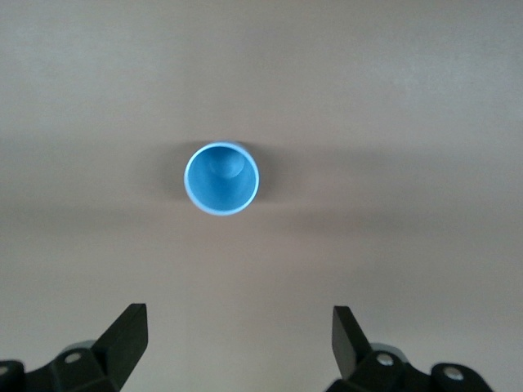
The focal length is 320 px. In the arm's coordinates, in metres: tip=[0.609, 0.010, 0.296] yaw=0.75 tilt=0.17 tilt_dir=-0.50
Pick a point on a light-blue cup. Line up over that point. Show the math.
Light-blue cup: pixel (222, 175)
Going straight down, the gripper lands at: (242, 201)
Error right in the image: about -0.027 m
Error up in the image: about 0.011 m
Image right, in the arm's axes = (cos(yaw), sin(yaw)) = (cos(0.75), sin(0.75)) = (0.732, 0.682)
Image up, in the arm's axes = (-sin(yaw), cos(yaw)) = (-0.682, 0.732)
Move = error right * image right + error up * image up = -0.027 * (0.732, 0.682) + 0.011 * (-0.682, 0.732) = (-0.027, -0.010) m
New position = tip + move = (0.609, 0.010) + (-0.027, -0.010) = (0.582, 0.000) m
Length of the move = sqrt((-0.027)^2 + (-0.010)^2) = 0.029 m
Lined up before the move (within 0.02 m)? 0.029 >= 0.02, so no
